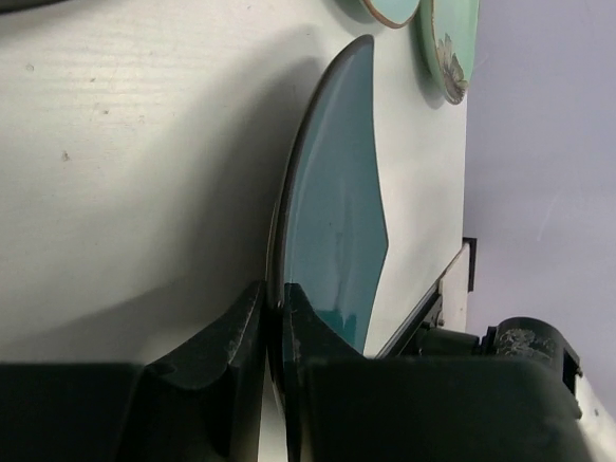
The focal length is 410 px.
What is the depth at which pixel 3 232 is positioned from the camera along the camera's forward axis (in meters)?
0.104

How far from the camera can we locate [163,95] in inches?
5.73

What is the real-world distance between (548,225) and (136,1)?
654mm

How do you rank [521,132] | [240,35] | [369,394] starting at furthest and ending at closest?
[521,132] → [240,35] → [369,394]

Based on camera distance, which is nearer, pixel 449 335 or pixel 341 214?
pixel 341 214

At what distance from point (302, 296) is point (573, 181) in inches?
24.32

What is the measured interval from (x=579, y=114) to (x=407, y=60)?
0.362 m

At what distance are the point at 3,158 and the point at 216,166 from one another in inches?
3.14

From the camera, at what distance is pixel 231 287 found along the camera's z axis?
18.5 centimetres

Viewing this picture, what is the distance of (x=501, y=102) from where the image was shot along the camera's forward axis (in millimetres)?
624

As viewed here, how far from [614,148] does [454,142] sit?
226mm

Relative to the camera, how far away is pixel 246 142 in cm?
18.7

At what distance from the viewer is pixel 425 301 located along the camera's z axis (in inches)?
19.40

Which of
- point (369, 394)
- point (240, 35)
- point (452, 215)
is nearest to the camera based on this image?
point (369, 394)

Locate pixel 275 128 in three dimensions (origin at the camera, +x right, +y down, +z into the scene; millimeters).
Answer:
(-16, -51, 205)

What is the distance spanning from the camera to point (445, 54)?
0.438 metres

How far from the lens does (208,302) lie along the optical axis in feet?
0.569

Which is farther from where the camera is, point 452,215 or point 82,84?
point 452,215

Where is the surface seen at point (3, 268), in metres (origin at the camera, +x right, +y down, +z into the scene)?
(-0.081, 0.010, 0.105)

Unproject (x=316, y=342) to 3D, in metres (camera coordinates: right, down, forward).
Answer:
(0.002, 0.024, 0.089)

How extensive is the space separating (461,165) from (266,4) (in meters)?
0.459

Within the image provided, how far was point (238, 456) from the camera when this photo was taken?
0.086m

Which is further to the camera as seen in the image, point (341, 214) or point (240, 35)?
point (341, 214)
